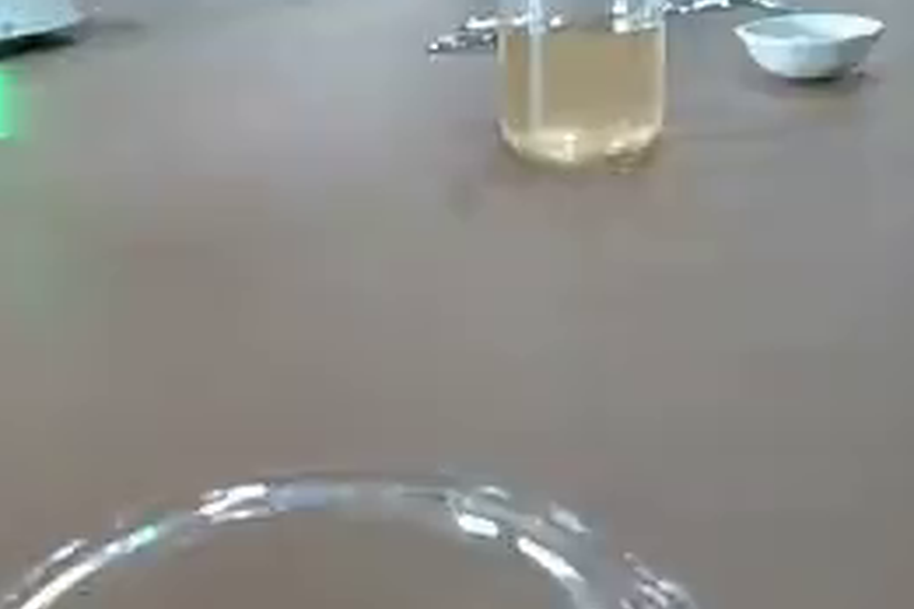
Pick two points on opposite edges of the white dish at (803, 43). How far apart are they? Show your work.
Real size: about 5.7 cm
Opposite edges: (747, 47), (870, 47)
Size in pixels = 870 - 747 = 123 px
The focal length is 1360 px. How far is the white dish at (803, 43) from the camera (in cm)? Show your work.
Distance = focal length * real size / size in pixels = 1360 * 5.7 / 123 = 63.0 cm
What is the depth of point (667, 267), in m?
0.427
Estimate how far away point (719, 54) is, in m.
0.760
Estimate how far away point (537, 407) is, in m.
0.338
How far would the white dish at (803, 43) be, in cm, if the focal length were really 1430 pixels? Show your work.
Distance = focal length * real size / size in pixels = 1430 * 5.7 / 123 = 66.3 cm
